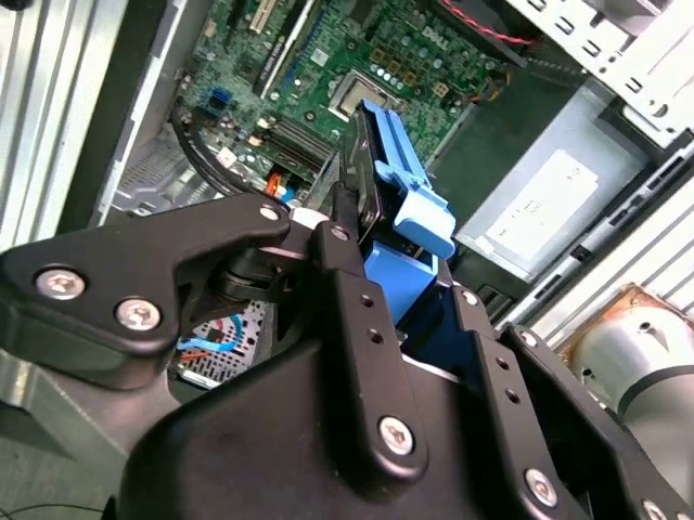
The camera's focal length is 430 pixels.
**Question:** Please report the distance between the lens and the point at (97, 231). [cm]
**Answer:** Around 7.8 cm

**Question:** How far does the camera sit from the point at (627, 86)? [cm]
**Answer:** Around 25.9 cm

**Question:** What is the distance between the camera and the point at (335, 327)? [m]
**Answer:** Around 0.082 m

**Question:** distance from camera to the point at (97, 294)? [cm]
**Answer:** Around 6.7 cm

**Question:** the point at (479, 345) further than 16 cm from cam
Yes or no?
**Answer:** No

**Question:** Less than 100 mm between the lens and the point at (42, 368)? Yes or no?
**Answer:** Yes

